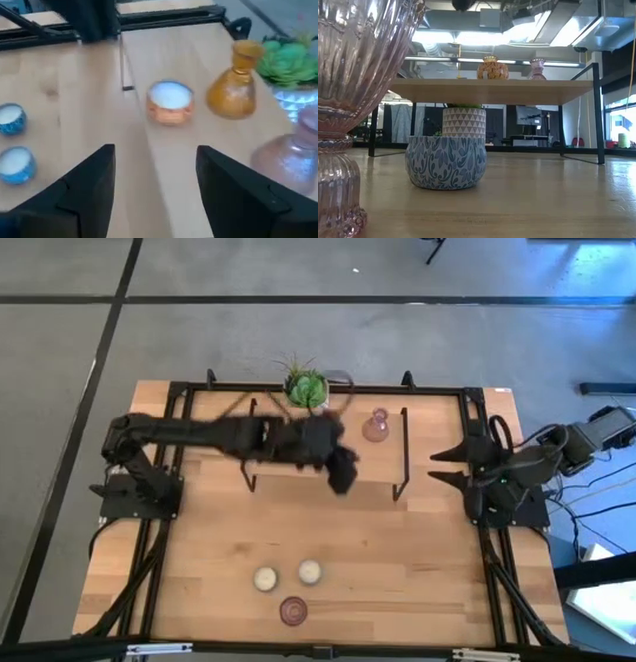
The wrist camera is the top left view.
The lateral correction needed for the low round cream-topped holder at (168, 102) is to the right.
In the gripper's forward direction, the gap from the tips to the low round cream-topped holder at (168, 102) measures 0.237 metres.
